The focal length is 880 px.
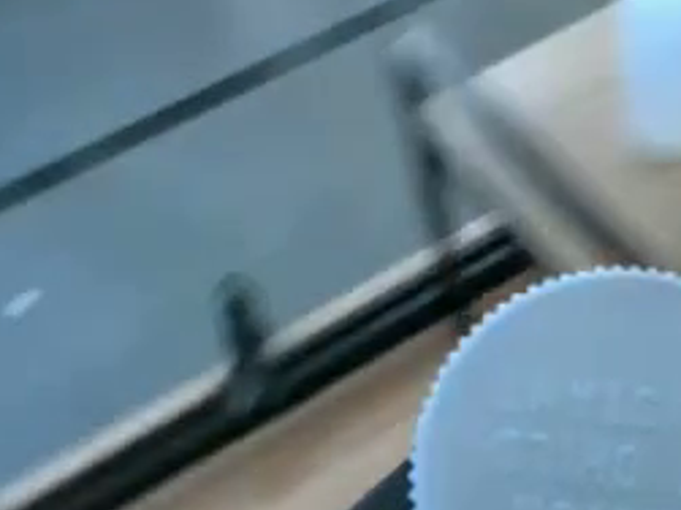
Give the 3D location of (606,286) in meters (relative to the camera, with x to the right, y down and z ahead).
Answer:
(0.020, 0.002, 0.063)

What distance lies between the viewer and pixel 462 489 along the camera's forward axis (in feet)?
0.200

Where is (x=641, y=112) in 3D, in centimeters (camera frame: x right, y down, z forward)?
(10.0, -4.8, 28.3)

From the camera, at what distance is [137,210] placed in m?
1.838

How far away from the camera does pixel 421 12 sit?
2.009m

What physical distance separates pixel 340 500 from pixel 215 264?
1.303 m

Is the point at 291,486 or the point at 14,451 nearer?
the point at 291,486

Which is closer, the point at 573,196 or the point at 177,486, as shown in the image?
the point at 573,196

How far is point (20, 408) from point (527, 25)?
1.253 m

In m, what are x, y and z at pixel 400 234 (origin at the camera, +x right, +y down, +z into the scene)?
(0.115, -0.037, 1.639)

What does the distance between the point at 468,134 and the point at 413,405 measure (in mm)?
164

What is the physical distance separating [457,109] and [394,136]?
4.832 feet

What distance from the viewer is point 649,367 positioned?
0.198 feet

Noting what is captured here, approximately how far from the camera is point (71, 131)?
202.7 cm

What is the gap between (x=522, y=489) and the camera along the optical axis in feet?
0.196

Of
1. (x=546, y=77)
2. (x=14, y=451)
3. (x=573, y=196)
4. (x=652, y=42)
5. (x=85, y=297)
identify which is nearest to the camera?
(x=652, y=42)

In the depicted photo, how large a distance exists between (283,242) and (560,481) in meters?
1.637

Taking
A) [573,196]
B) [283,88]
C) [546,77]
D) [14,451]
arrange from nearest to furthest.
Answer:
[573,196]
[546,77]
[14,451]
[283,88]

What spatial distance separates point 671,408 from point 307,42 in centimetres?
203.7

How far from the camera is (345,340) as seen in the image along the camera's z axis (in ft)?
1.479

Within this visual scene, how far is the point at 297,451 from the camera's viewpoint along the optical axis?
1.443 ft

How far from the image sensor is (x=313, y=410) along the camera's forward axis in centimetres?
44.7

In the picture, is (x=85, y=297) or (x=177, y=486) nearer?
(x=177, y=486)
